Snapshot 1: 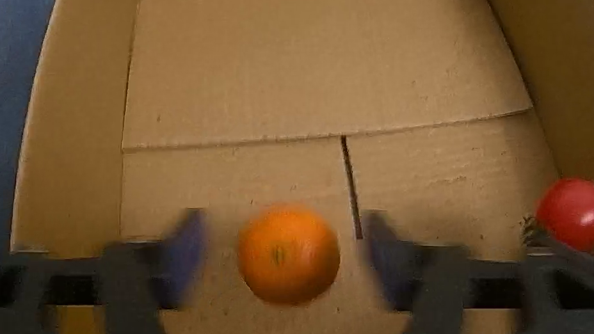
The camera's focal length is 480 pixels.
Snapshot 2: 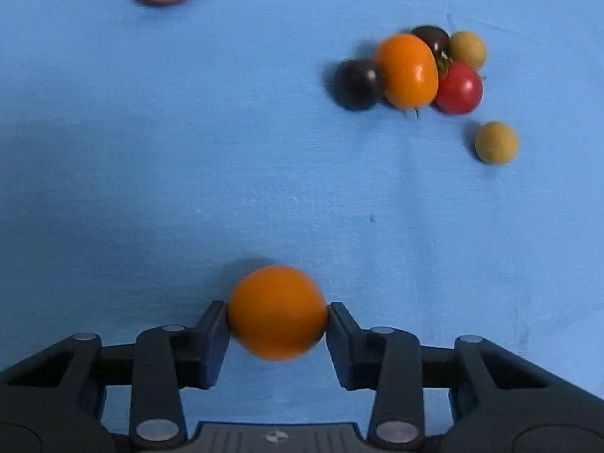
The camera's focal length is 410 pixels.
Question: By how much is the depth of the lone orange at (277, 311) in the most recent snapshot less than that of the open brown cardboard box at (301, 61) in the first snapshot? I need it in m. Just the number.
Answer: 0.181

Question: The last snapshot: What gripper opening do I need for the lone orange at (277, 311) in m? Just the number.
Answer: 0.034

